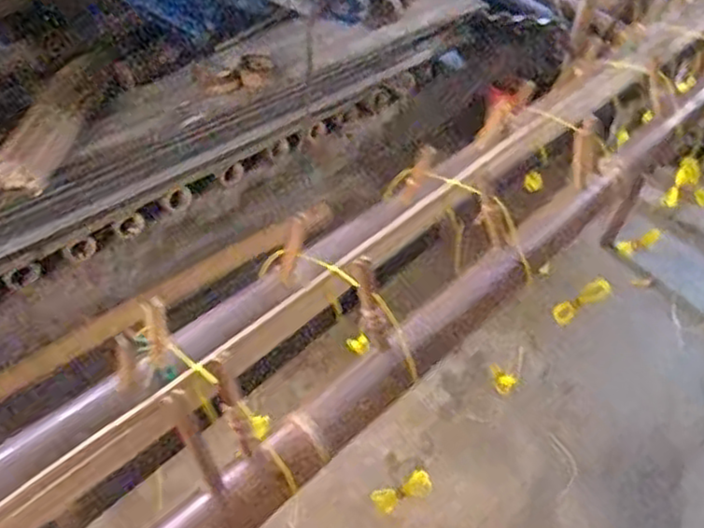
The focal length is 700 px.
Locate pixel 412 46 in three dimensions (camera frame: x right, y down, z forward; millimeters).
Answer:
(170, -617, 1993)

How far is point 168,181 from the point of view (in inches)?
67.20

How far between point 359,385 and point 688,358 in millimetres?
1450

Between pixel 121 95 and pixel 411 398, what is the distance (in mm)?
943

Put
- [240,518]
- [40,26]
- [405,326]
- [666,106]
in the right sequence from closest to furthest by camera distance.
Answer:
[240,518] → [405,326] → [666,106] → [40,26]

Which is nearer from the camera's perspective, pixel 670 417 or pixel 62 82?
pixel 62 82

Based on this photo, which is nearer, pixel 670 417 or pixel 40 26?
pixel 40 26

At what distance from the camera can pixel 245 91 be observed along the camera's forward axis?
5.540 ft

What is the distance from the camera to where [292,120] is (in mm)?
1847

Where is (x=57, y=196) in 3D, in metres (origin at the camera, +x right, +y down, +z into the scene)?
(-0.627, -0.144, 1.498)

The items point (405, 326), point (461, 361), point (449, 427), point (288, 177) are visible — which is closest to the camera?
point (405, 326)

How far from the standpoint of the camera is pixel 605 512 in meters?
1.450

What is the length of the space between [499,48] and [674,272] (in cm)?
89.1

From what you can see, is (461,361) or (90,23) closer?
(90,23)

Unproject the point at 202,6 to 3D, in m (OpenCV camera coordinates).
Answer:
(-0.329, -0.564, 1.545)

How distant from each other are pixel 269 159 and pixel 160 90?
366 mm

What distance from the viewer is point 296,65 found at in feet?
5.956

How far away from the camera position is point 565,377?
1721mm

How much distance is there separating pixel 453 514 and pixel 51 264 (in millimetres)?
1022

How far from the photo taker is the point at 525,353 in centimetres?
174.0

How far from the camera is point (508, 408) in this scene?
1.662m

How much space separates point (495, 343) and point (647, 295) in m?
0.466

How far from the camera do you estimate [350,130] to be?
6.610 ft
